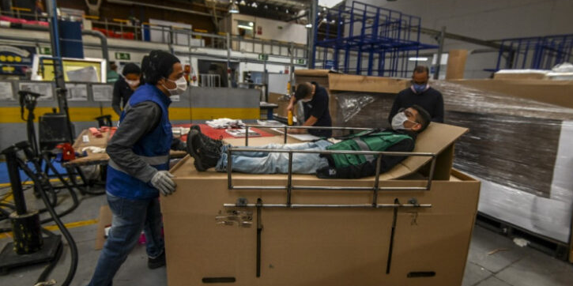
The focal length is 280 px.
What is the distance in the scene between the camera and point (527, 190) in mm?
3020

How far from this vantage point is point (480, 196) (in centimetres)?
347

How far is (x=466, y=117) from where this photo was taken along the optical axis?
3.71m

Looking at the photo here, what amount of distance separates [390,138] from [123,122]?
6.09 feet

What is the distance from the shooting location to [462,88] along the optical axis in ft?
12.7

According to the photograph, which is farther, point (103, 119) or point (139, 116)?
point (103, 119)

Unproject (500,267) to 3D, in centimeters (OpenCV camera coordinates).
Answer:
(212, 123, 270)

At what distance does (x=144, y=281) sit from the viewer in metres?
2.34

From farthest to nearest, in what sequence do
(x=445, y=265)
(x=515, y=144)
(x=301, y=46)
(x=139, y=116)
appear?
(x=301, y=46) → (x=515, y=144) → (x=445, y=265) → (x=139, y=116)

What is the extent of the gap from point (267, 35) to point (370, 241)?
687 inches

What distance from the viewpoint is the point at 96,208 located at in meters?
3.59

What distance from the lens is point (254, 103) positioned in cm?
737

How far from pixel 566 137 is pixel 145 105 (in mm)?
3830

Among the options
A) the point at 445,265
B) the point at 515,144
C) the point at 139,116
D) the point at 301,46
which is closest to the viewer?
the point at 139,116

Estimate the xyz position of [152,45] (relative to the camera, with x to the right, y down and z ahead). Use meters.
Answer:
(-6.31, -4.62, 13.09)

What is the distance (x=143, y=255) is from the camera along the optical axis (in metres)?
2.68

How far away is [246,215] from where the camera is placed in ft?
5.80

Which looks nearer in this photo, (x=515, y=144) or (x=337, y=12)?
(x=515, y=144)

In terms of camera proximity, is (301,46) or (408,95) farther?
(301,46)

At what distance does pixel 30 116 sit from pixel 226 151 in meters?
3.68

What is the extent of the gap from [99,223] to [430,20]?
41.6ft

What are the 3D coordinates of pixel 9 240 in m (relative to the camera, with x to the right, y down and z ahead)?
(-2.86, 1.01, 2.89)

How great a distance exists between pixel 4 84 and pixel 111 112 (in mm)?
1724
